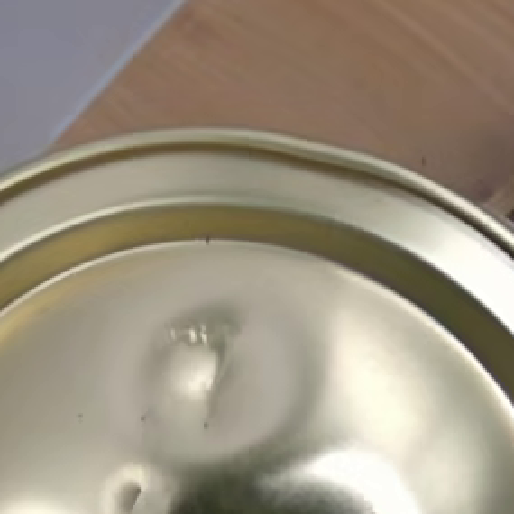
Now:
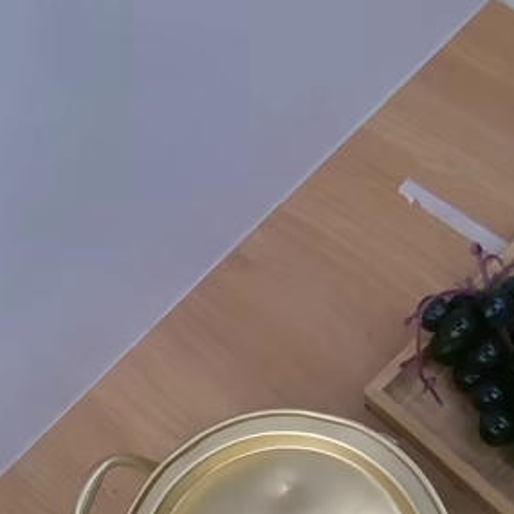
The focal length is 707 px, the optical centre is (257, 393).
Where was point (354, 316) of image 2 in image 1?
[394, 128]
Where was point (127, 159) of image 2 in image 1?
out of view
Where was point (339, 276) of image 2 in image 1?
[368, 57]
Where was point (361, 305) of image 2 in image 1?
[406, 109]
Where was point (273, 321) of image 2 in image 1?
hidden
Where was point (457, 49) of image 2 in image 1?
out of view
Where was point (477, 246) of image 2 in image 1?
out of view
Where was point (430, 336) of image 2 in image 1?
out of view
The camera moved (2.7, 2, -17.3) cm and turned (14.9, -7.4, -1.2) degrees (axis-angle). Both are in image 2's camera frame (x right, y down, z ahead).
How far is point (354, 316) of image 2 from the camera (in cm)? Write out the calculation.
In image 1: (394, 128)
Lens distortion: small
Without the rotation = (394, 128) rotated by (-14.9, 7.4, 1.2) degrees = (484, 322)
Disparity in x = 484 − 354 = 130 px
Pixels from centre = 484 − 257 = 227 px
Depth = (focal length × move right − pixels from centre × move ahead) ÷ disparity = (707 × 2.7 − 227 × (-17.3)) ÷ 130 = (1908.9 − (-3927.1)) ÷ 130 = 5836 ÷ 130 = 44.9 cm
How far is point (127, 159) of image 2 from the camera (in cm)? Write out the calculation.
In image 1: out of view, so can't triangulate
Depth by eye ≈ 37.0 cm
